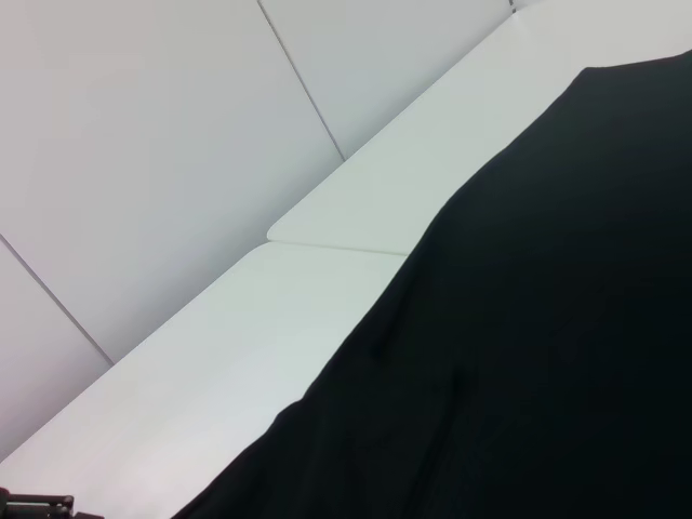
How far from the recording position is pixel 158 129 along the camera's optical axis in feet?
2.468

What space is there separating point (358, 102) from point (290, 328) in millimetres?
432

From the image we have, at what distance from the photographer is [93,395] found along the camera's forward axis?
66.2cm

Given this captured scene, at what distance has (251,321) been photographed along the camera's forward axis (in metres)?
0.626

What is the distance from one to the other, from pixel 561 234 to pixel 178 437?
1.102 feet

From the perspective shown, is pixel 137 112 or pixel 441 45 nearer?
pixel 137 112

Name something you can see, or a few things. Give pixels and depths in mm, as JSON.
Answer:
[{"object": "wall panels", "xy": [163, 142], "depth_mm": 758}, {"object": "white table", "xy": [271, 325], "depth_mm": 600}]

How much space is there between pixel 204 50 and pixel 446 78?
14.15 inches

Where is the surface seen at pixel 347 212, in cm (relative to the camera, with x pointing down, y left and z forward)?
(-5.5, 0.5, 72.8)

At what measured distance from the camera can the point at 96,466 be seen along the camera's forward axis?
1.795ft

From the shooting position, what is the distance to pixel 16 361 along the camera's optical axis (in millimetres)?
709

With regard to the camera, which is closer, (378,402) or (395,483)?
(395,483)

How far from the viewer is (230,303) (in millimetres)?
684

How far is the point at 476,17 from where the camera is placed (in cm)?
99.9

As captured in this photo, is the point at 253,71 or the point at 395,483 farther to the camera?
the point at 253,71

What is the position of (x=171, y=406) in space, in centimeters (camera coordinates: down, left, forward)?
(12.5, 15.6, 56.9)

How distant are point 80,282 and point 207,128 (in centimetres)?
22.9

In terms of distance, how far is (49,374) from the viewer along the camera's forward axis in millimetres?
731
